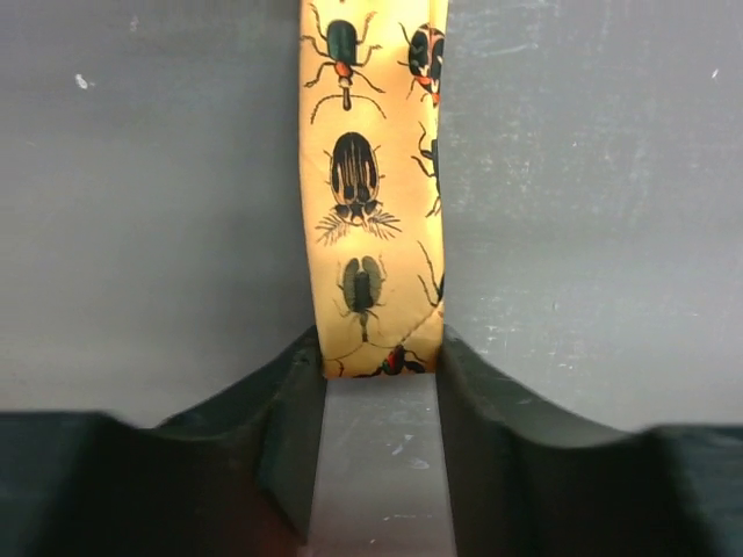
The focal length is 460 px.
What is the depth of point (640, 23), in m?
0.13
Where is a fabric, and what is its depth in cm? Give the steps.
Location: (369, 52)
Edge pixels: (302, 189), (439, 189)
Apparent span = 439 - 302 = 137 px
Actual span: about 3.4 cm
Depth = focal length * actual span / apparent span = 460 * 3.4 / 137 = 11.4 cm
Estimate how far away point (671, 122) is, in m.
0.14
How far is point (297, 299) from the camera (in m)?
0.15
